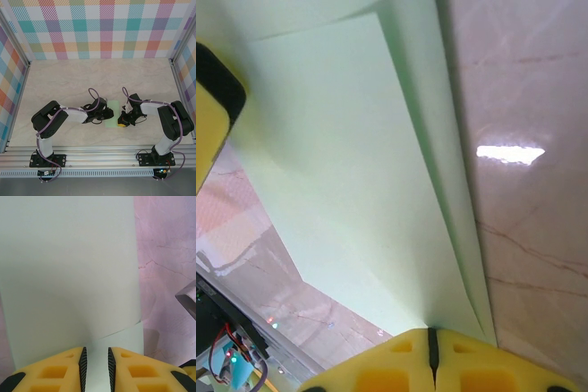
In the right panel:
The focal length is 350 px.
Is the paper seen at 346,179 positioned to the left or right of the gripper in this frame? Left.
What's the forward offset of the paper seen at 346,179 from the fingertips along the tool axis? Roughly 0.3 inches.
